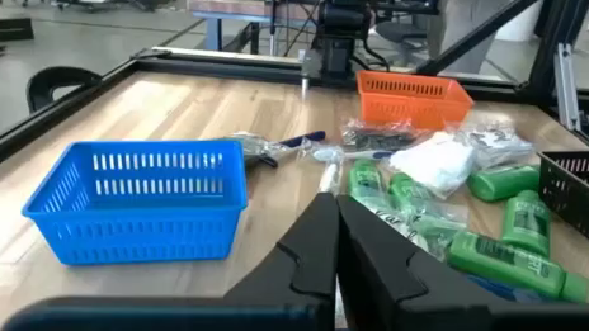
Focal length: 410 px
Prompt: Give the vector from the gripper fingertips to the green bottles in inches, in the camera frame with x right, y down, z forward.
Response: (6.0, 2.7, 8.5)

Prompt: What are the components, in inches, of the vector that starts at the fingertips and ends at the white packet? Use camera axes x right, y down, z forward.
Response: (5.9, -0.3, 13.6)

